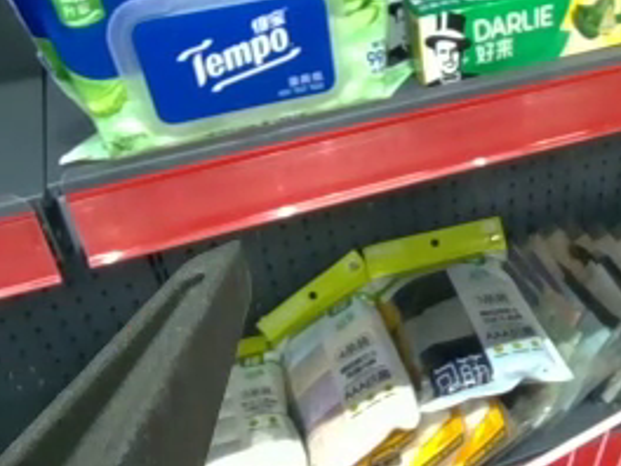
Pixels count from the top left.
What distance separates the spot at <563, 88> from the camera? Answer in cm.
about 47.6 cm

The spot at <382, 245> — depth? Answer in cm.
about 86.1 cm

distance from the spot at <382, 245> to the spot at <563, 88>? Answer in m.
about 0.407 m

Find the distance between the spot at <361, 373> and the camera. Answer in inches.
about 30.5 in

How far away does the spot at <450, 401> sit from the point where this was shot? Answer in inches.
about 28.5 in

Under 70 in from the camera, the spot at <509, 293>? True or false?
true

